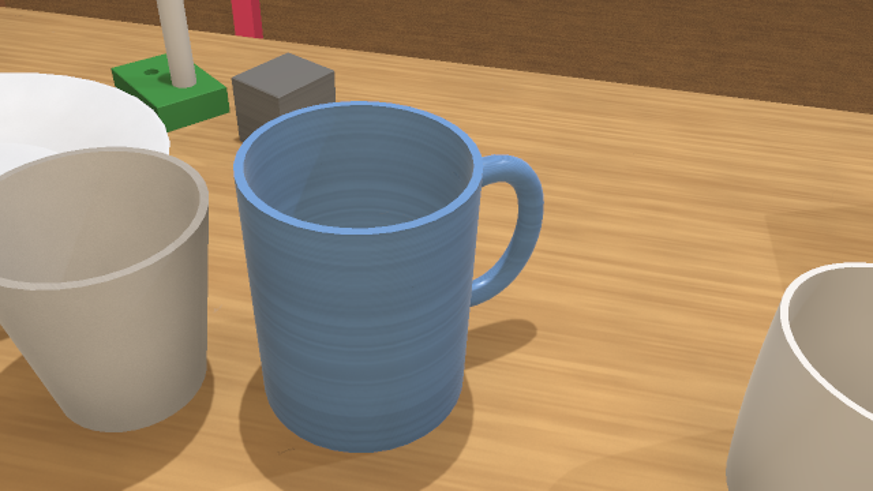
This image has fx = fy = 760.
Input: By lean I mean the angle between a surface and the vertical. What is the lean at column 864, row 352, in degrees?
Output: 3
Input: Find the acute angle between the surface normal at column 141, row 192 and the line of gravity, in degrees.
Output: 81
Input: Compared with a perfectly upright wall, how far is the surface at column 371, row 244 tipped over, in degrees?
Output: 0
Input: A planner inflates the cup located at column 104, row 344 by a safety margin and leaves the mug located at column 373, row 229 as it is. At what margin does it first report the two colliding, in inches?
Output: 0.4
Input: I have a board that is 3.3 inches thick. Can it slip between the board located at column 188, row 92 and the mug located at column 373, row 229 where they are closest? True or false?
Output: True.
